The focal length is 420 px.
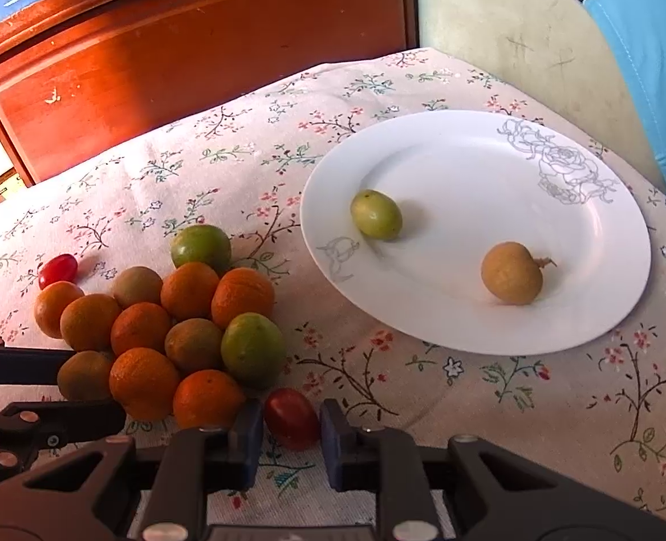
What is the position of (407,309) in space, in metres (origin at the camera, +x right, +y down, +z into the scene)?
(0.033, 0.017, 0.183)

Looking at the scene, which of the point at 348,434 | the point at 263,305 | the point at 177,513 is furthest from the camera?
the point at 263,305

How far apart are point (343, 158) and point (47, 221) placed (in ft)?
0.80

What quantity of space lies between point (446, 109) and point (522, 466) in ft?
1.01

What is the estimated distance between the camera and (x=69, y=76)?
12.04 inches

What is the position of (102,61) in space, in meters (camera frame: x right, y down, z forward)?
(-0.202, -0.197, 0.312)

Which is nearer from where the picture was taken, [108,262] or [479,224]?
[479,224]

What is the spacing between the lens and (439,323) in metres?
0.18

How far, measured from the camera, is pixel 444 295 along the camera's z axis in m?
0.19

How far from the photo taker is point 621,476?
0.423 feet

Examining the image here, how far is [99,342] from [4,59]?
30.3cm

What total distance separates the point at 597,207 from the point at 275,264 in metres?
0.19

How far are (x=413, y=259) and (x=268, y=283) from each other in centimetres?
7.3

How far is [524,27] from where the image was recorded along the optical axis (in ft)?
0.95

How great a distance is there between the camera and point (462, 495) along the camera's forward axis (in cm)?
7.4

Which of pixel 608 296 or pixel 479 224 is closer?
pixel 608 296

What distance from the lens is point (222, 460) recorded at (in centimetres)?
8.7

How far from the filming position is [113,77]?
0.33m

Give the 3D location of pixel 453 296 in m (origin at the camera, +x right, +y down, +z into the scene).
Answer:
(0.056, 0.011, 0.192)

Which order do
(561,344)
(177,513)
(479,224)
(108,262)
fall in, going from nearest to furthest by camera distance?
1. (177,513)
2. (561,344)
3. (479,224)
4. (108,262)

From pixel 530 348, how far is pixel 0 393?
274mm

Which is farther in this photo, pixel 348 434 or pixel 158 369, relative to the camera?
pixel 158 369

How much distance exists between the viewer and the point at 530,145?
26.2cm
